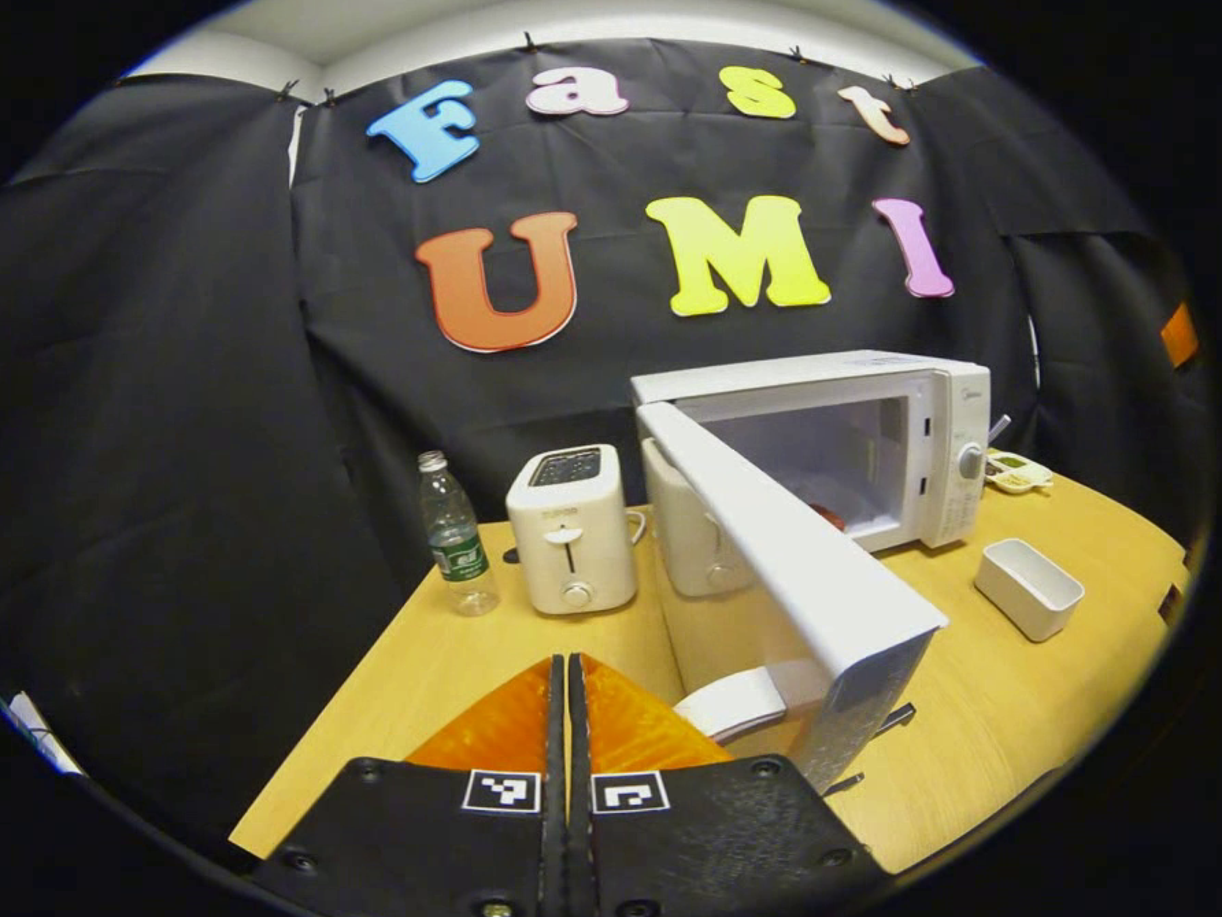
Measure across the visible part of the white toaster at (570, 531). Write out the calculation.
Actual size ≈ 11.4 cm
Endpoints: (515, 540), (628, 522)
Size in the image = √((628 - 515)² + (540 - 522)²) = 114 px
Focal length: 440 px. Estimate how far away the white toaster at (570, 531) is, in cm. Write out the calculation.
Depth = focal length × actual size / size in the image = 440 × 11.4 / 114 = 44.0 cm
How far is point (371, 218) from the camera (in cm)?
67.2
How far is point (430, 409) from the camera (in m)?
0.765
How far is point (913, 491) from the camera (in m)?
0.385
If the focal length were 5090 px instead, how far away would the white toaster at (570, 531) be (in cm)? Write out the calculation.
Depth = focal length × actual size / size in the image = 5090 × 11.4 / 114 = 509.0 cm
